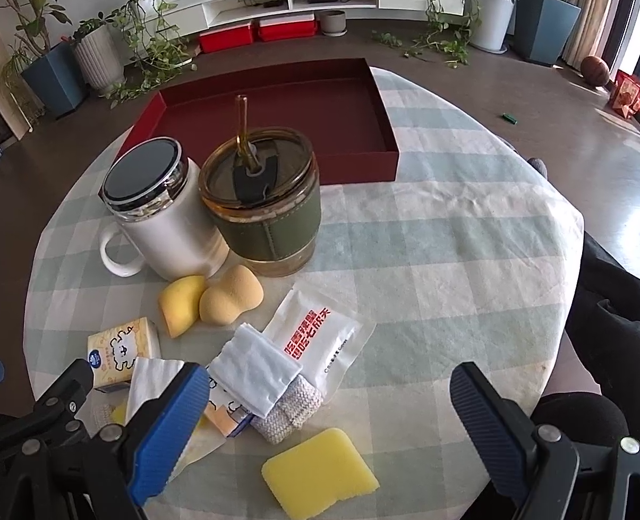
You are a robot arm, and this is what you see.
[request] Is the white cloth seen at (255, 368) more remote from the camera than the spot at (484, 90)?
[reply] no
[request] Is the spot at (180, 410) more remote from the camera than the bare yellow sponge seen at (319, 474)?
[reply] no
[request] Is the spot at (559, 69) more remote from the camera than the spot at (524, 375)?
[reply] yes
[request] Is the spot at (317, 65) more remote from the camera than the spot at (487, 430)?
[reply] yes
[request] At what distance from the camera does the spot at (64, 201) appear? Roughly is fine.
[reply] 16in
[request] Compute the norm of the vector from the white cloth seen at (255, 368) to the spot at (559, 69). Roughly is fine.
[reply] 99in
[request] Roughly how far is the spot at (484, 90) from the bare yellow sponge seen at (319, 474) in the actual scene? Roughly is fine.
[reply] 65in
